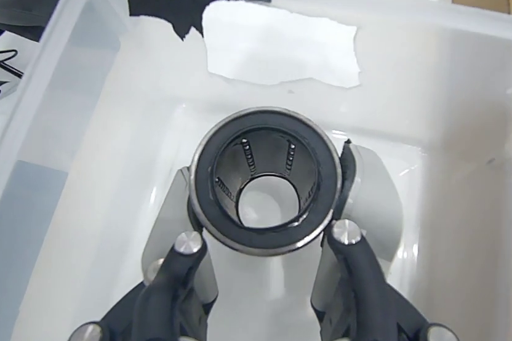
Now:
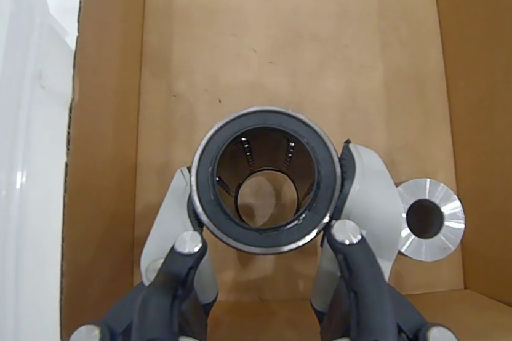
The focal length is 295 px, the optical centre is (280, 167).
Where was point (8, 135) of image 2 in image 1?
out of view
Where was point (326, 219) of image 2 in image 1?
on the gripper
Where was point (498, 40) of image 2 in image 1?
out of view
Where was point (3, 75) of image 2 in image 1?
out of view
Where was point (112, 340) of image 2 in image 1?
on the gripper
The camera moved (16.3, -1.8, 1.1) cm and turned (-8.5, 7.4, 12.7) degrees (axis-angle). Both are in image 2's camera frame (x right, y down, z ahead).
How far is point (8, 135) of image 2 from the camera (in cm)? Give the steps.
Same point in image 1: out of view, so can't triangulate
Depth ≈ 8.5 cm
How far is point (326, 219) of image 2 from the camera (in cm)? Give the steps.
Same point in image 1: it moves with the camera, so can't triangulate
Depth ≈ 10.1 cm
